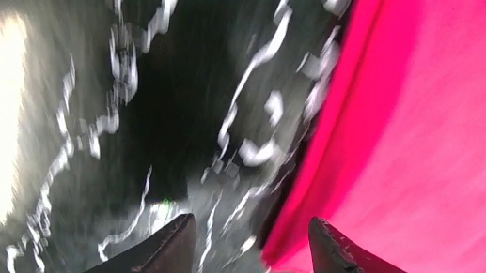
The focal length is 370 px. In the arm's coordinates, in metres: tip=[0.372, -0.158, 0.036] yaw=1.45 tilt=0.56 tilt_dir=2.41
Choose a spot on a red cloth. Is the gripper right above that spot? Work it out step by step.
Red cloth: at (430, 165)
Spot straight below the gripper: (236, 201)
Gap right in the picture ≈ 0.091 m
Gap up in the picture ≈ 0.013 m
Picture right, in the arm's axes = (cos(yaw), sin(yaw)) = (cos(1.45), sin(1.45)) = (0.121, 0.993)
Picture up, in the arm's axes = (-sin(yaw), cos(yaw)) = (-0.993, 0.121)
Move = gap right × picture right + gap up × picture up = 0.091 × (0.121, 0.993) + 0.013 × (-0.993, 0.121) = (-0.002, 0.092) m
Goal = tip + move = (0.372, -0.158) + (-0.002, 0.092) = (0.370, -0.066) m
Distance to move = √((-0.002)² + 0.092²) = 0.092 m
Lined up (within 0.02 m)? 0.092 ≥ 0.02, so no
